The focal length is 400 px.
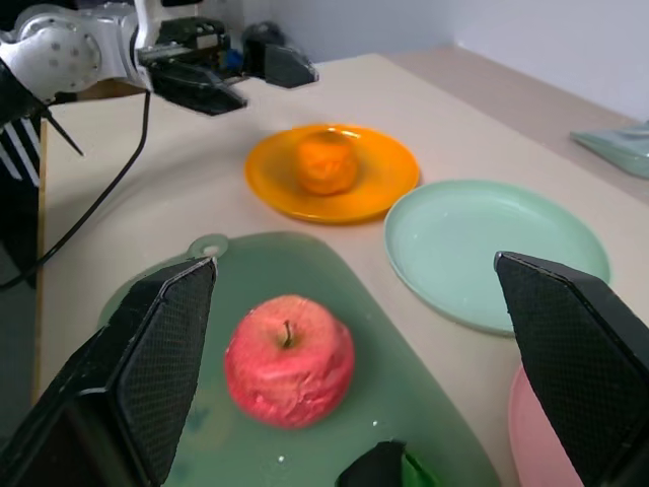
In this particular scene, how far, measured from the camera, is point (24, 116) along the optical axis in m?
0.327

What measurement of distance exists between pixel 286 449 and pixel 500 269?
20.2 centimetres

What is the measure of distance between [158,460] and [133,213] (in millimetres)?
400

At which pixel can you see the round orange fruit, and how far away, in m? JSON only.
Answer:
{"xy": [327, 161], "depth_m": 0.412}

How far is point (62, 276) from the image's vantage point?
0.357 m

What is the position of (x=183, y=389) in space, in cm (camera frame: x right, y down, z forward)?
(-2.6, 2.8, 7.6)

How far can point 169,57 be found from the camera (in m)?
0.306

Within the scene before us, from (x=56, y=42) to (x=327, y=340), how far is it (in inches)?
11.81

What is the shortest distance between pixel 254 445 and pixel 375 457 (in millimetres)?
86

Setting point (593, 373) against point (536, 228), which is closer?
point (593, 373)

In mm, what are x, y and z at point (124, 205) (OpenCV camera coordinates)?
(-211, -40, 431)

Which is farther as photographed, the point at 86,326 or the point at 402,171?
the point at 402,171

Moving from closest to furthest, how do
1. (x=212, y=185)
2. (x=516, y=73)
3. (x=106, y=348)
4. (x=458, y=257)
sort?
1. (x=106, y=348)
2. (x=458, y=257)
3. (x=212, y=185)
4. (x=516, y=73)

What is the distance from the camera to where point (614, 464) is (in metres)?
0.061

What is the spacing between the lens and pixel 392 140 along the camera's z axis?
1.642ft

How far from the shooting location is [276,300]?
25.3 centimetres

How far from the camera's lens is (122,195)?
1.453 feet

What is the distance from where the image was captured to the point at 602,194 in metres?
0.449
